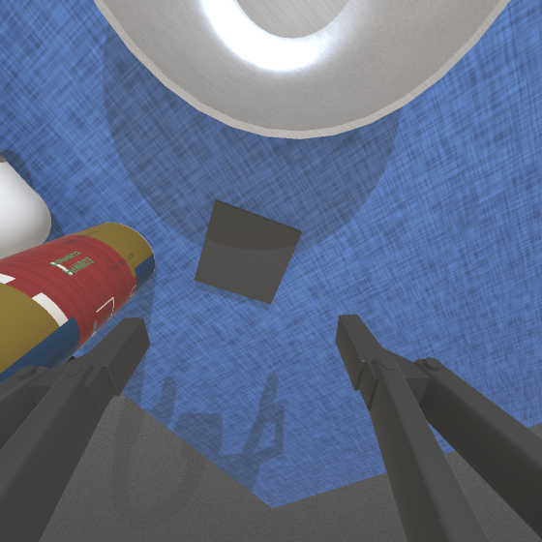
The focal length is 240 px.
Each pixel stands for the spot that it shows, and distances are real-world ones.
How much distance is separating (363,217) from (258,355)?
151 mm

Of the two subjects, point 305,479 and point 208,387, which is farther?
point 305,479

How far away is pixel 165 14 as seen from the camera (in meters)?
0.107

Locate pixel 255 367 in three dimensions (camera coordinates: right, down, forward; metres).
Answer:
(-0.015, 0.093, 0.230)

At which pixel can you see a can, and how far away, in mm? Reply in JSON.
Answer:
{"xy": [67, 292], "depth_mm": 105}

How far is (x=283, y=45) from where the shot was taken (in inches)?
4.99

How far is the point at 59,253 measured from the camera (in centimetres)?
11.6

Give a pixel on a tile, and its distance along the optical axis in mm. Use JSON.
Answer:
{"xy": [245, 253], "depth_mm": 174}

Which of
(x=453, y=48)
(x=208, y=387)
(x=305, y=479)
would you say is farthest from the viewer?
(x=305, y=479)

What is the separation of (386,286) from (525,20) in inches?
6.50

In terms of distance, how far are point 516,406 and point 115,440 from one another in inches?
81.85

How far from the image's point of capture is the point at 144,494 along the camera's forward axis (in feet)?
6.070

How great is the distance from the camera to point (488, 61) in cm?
13.3

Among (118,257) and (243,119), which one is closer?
(243,119)

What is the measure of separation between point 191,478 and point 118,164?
2.322 meters

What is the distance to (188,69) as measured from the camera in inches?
4.26

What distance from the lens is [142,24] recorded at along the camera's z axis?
0.321ft

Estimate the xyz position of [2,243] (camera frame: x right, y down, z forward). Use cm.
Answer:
(-15.1, -1.5, 13.3)

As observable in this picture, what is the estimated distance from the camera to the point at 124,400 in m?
1.402
